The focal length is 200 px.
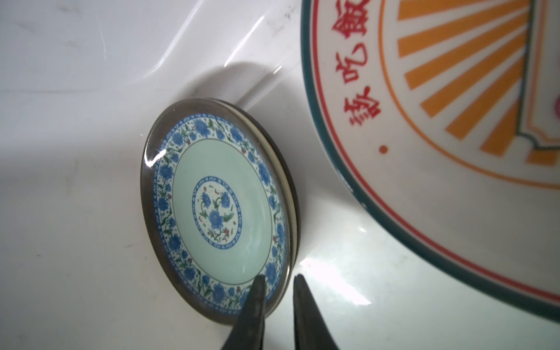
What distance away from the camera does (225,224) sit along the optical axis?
0.496 feet

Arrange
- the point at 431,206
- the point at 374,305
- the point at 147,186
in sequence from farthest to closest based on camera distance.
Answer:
the point at 147,186 → the point at 374,305 → the point at 431,206

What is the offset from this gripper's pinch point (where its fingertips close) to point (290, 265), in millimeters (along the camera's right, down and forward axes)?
(8, 0, 20)

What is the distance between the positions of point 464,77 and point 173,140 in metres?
0.170

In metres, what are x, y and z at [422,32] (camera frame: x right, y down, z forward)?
(0.052, -0.048, 0.072)

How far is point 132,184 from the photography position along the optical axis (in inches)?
7.71

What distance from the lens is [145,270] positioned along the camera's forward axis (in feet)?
0.597

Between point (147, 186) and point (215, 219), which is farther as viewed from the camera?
point (147, 186)

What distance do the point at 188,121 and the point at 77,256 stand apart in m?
0.135

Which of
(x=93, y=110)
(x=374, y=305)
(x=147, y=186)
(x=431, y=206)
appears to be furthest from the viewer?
(x=147, y=186)

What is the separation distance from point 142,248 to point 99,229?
3.7 centimetres

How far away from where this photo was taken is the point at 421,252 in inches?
2.89

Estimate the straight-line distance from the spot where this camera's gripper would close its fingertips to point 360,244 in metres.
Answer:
0.055

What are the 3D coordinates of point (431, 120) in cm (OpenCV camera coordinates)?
(5.8, -1.8, 7.5)

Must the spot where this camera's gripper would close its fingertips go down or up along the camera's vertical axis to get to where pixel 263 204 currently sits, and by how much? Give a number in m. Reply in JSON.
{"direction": "up", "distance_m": 0.031}

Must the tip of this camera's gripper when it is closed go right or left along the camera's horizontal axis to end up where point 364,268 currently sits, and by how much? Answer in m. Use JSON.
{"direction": "right", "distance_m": 0.052}

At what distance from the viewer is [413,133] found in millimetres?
77

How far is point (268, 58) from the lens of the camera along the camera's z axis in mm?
119

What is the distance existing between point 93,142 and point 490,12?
241 millimetres

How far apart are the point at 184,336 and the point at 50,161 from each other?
17.8 cm

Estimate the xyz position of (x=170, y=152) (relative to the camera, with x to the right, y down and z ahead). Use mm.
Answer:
(-88, -15, 160)

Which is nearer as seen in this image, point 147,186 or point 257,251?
point 257,251

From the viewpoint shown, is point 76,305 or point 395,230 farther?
point 76,305

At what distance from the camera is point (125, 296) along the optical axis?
0.166 metres

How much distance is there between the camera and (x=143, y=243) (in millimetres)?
188

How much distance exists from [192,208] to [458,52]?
18.1 cm

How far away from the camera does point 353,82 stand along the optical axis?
82 millimetres
